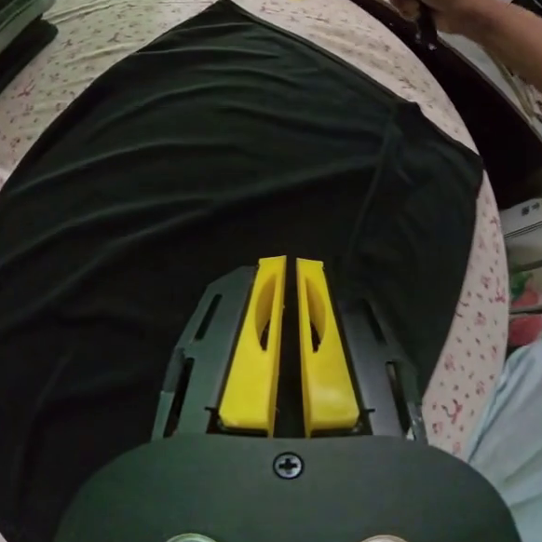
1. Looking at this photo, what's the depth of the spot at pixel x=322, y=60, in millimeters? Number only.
253
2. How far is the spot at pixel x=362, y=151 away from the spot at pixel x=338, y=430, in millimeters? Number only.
242
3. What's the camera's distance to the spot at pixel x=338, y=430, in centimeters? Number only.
6.1
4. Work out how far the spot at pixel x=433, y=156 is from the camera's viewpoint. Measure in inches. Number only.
9.5
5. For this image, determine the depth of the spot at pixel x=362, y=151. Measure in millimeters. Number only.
229
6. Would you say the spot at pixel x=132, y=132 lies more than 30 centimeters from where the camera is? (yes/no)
No
